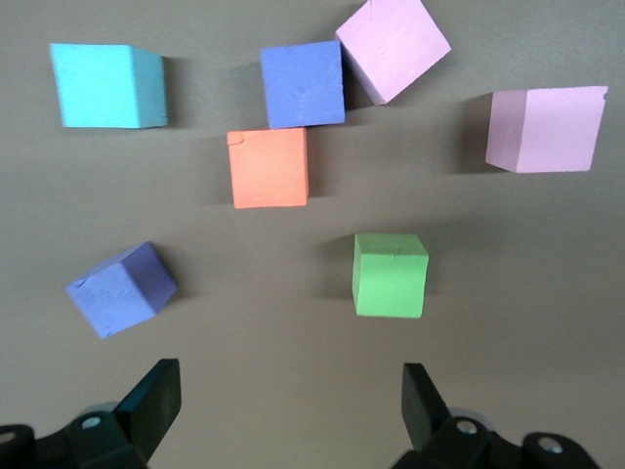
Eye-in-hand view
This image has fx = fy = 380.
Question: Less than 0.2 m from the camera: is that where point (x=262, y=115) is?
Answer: No

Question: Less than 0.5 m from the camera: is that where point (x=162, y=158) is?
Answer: Yes

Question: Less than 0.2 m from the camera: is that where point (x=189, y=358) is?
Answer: No

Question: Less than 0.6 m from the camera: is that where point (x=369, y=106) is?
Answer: Yes

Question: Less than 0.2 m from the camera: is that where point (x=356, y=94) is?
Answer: No

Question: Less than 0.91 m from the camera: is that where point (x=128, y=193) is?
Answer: Yes

